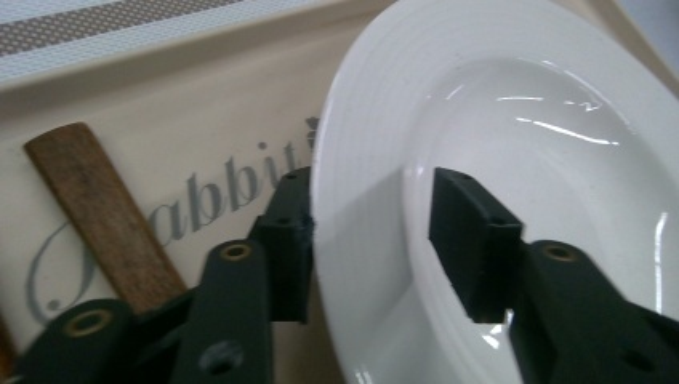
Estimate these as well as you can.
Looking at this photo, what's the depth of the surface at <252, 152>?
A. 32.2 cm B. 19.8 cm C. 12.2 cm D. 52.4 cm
C. 12.2 cm

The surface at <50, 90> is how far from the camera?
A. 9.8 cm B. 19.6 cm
A. 9.8 cm

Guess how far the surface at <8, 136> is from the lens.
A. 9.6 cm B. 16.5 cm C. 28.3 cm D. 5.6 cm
A. 9.6 cm

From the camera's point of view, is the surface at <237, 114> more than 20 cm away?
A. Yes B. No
B. No

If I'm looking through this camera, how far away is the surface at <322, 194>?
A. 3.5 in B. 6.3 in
A. 3.5 in

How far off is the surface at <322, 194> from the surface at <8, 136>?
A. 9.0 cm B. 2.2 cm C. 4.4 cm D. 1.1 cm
A. 9.0 cm

